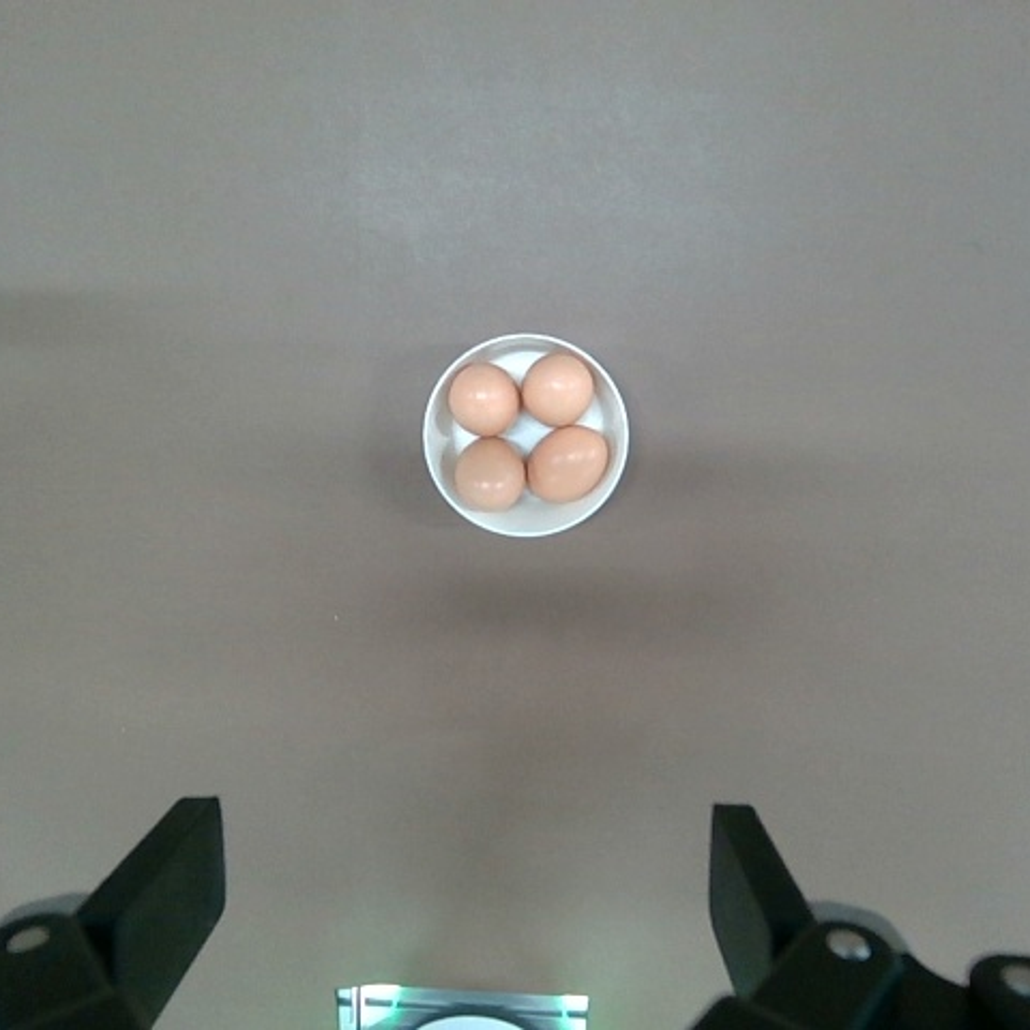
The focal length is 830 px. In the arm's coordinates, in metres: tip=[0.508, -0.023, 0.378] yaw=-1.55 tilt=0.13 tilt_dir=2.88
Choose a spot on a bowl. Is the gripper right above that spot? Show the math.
Bowl: pixel (528, 436)
Spot straight below the gripper: (525, 483)
Gap right in the image ~ 0.002 m
Gap up in the image ~ 0.026 m
Image right, in the arm's axes = (cos(yaw), sin(yaw)) = (cos(-1.55), sin(-1.55)) = (0.021, -1.000)
Image up, in the arm's axes = (-sin(yaw), cos(yaw)) = (1.000, 0.021)
Move = gap right * image right + gap up * image up = 0.002 * (0.021, -1.000) + 0.026 * (1.000, 0.021) = (0.026, -0.001) m
Target = tip + move = (0.508, -0.023) + (0.026, -0.001) = (0.534, -0.024) m
Length of the move = sqrt(0.026**2 + (-0.001)**2) = 0.026 m
Lined up (within 0.02 m)? 0.026 >= 0.02, so no
